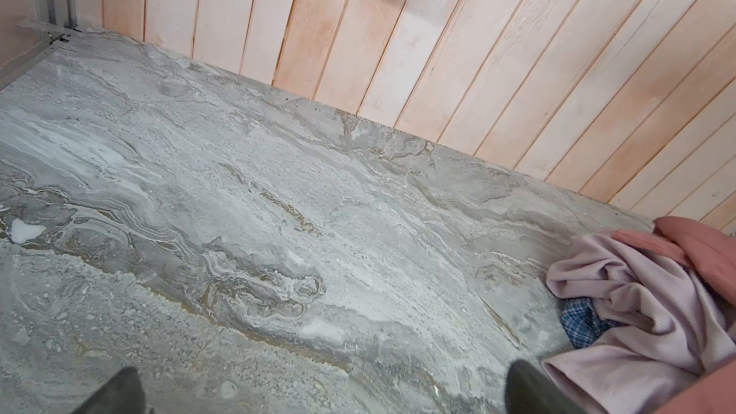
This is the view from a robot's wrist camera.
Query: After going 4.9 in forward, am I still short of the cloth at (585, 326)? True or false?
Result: true
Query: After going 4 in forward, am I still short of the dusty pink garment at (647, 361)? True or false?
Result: true
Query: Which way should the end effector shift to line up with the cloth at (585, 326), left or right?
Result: right
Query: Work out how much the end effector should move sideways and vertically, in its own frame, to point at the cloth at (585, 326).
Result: right: 10.5 in / down: 8.1 in
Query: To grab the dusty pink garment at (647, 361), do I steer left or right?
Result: right
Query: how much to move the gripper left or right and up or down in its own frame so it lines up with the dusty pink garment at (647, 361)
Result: right: 10.7 in / down: 7.1 in
